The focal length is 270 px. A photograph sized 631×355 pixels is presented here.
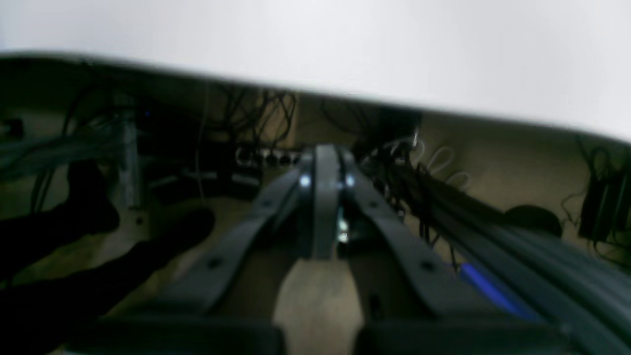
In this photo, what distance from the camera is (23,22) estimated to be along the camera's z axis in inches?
4.95

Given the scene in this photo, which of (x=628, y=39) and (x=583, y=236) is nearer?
(x=628, y=39)

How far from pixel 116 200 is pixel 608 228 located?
66.00 inches

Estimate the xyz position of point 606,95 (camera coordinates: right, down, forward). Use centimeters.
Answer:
(14.1, -4.2, 13.0)

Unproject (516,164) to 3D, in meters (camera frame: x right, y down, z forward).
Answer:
(0.641, -0.052, 0.870)

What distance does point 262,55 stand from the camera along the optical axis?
0.128 meters

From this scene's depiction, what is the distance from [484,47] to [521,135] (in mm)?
922

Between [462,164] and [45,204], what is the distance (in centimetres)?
138.7

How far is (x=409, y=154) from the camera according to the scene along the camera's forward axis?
0.815 meters

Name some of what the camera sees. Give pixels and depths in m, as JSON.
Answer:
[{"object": "table", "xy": [345, 44], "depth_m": 0.127}]

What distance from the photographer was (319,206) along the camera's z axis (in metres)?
0.096

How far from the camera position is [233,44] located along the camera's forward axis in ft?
0.418

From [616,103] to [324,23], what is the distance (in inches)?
5.91

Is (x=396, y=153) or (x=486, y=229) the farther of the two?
(x=396, y=153)

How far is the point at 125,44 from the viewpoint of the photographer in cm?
12.8

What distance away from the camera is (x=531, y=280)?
0.237 metres

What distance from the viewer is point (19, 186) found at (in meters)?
0.851
